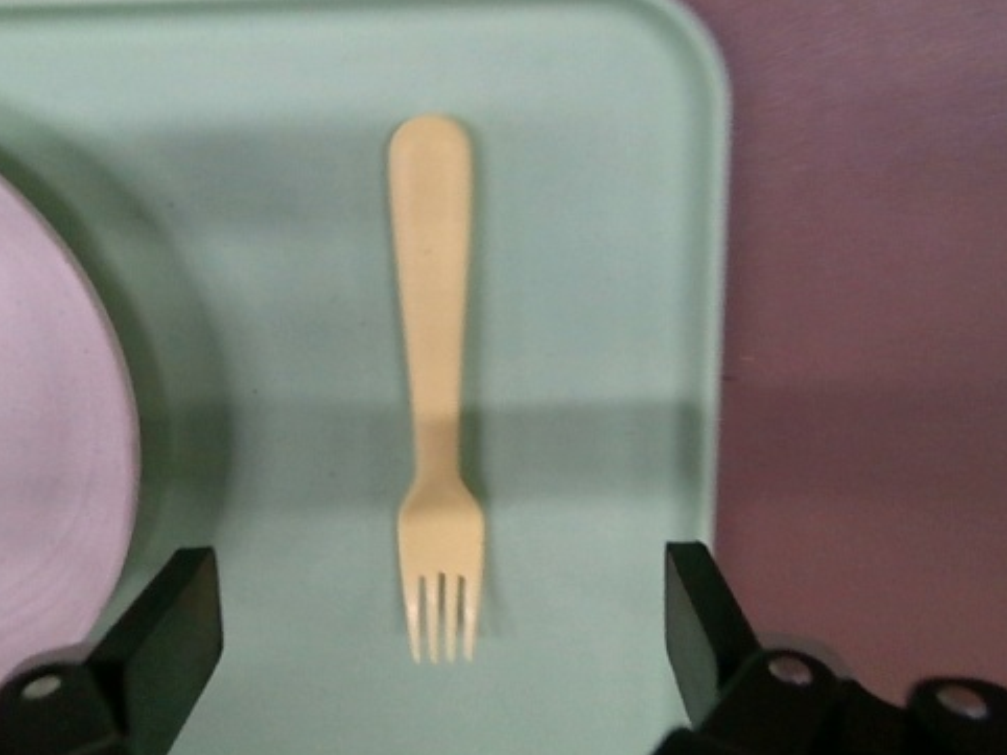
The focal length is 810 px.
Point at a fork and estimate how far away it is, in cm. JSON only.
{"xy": [433, 392], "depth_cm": 23.3}
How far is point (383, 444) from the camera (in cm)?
24.2
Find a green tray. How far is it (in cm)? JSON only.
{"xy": [619, 178], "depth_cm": 22.1}
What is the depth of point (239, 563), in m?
0.26
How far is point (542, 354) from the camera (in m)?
0.23
